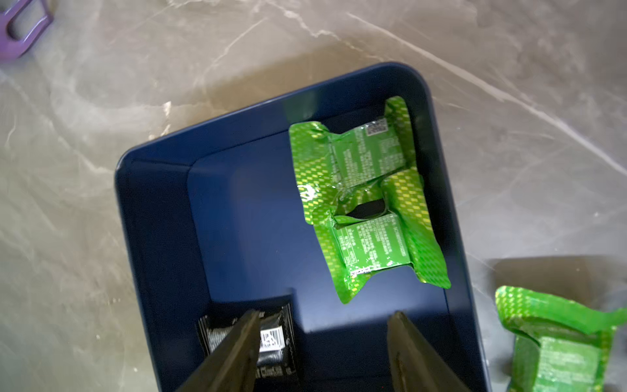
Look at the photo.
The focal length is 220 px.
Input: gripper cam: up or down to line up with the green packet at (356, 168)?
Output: Aiming the end effector at the green packet at (356, 168) requires, in the camera image, a move up.
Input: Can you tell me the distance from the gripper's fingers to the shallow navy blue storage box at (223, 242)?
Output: The distance from the fingertips to the shallow navy blue storage box at (223, 242) is 12.2cm.
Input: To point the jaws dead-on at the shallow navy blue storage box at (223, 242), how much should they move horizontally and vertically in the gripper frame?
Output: To line the gripper up with the shallow navy blue storage box at (223, 242) in its own frame, it should move 8.2cm to the left and 2.7cm down.
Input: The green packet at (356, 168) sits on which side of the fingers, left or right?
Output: Relative to the end effector, the green packet at (356, 168) falls on the right.
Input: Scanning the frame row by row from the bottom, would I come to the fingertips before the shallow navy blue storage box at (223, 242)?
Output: Yes.
